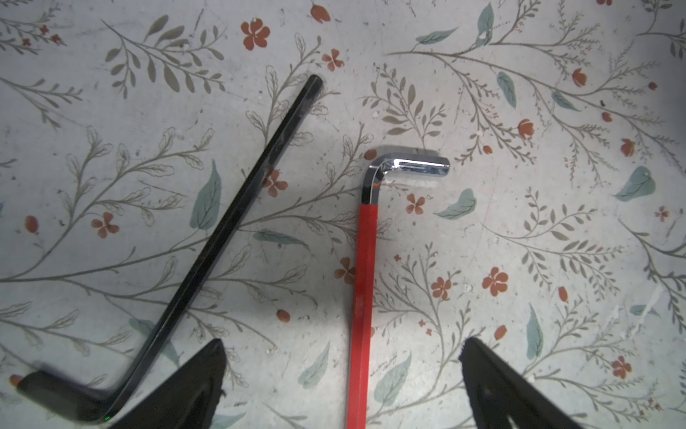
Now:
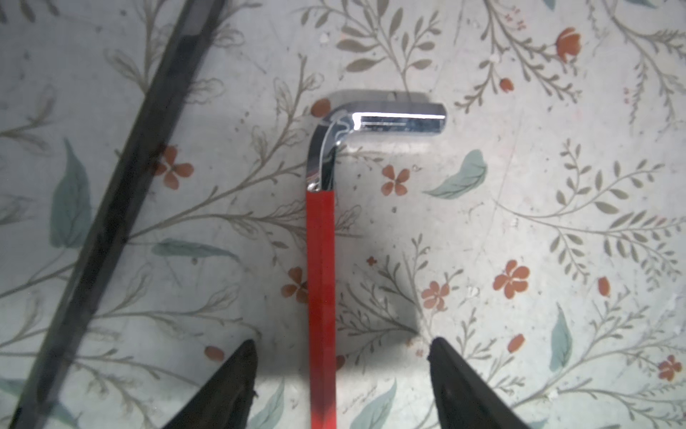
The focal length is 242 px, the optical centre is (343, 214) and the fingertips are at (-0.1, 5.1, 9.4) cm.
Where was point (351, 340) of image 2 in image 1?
[380, 316]
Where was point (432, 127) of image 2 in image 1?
[440, 171]
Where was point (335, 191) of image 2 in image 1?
[378, 207]
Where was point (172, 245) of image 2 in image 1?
[266, 234]
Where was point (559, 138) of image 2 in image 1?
[524, 186]
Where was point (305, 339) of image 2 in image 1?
[347, 311]
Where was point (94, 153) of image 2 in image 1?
[228, 170]
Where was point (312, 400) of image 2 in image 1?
[350, 361]
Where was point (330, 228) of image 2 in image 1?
[374, 231]
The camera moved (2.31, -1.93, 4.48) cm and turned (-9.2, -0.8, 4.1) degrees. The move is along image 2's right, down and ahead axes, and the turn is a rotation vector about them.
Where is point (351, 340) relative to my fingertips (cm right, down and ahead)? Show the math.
In image 1: (380, 316)
Lens distortion: small
Corrected for the turn = (380, 316) rotated by (9.2, 0.8, -4.1) degrees = (387, 270)
Disparity in y = 270 - 340 = -70 px
Pixels from centre = 270 - 214 = 56 px
Depth = (focal length × move down - pixels from centre × move ahead) / disparity = (242 × (-1.93) - 56 × 4.48) / (-70) = (-467.06 - 250.88) / (-70) = -717.94 / (-70) = 10.3 cm
Right of the camera ≈ 0.4 cm
Down from the camera ≈ 5.0 cm
From the fingertips = (right, down, depth) - fingertips = (0.4, 5.0, 10.3) - (-0.1, 5.1, 9.4) = (0.5, -0.1, 0.9) cm
Would closing now pinch that exact spot? maybe
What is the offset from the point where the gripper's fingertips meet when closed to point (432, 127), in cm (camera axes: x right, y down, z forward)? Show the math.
In image 1: (440, 171)
Lens distortion: small, but non-square pixels can throw off triangulation
Depth ≈ 8.8 cm
Right of the camera ≈ 3.3 cm
Down from the camera ≈ -3.0 cm
From the fingertips = (right, down, depth) - fingertips = (3.3, -3.0, 8.8) - (-0.1, 5.1, 9.4) = (3.4, -8.1, -0.6) cm
Would closing now pinch that exact spot? no
